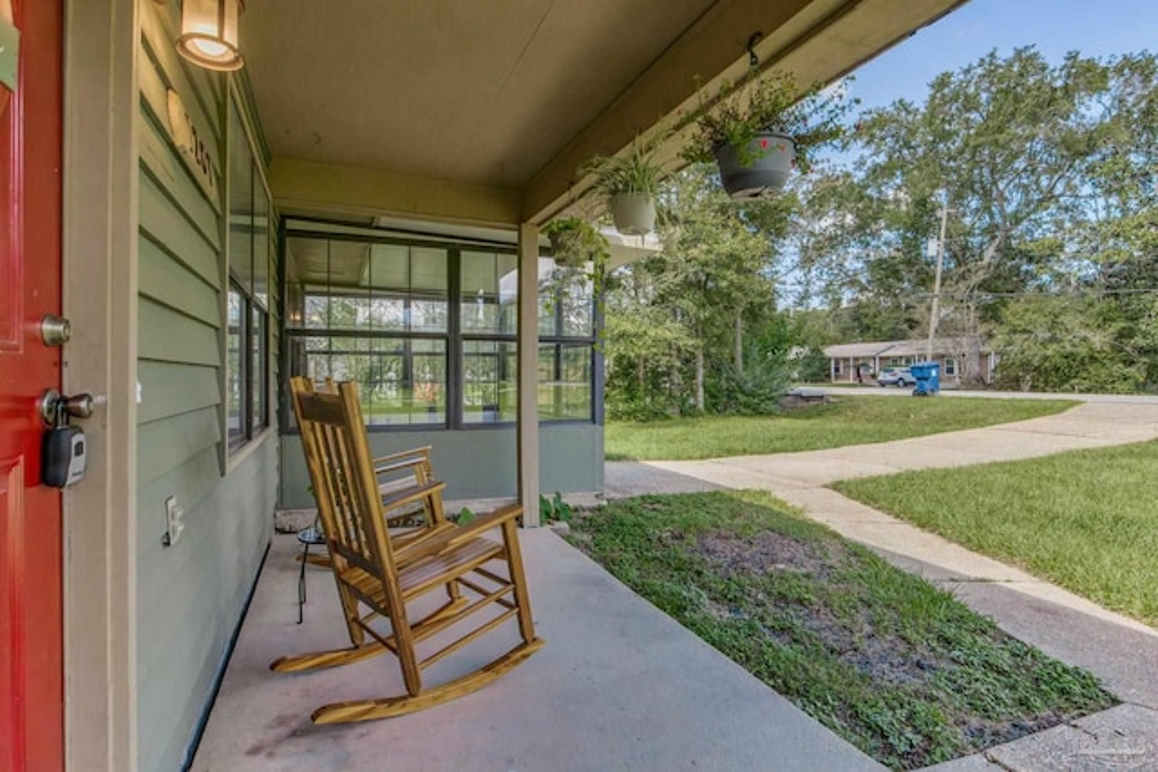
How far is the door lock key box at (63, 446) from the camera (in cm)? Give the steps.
Opposite edges: (67, 395), (57, 489)
True size: about 14.7 cm
Size in the image = sqrt((67 - 57)^2 + (489 - 395)^2) = 95 px
Focal length: about 550 px
Depth = focal length * true size / size in the image = 550 * 14.7 / 95 = 85.1 cm
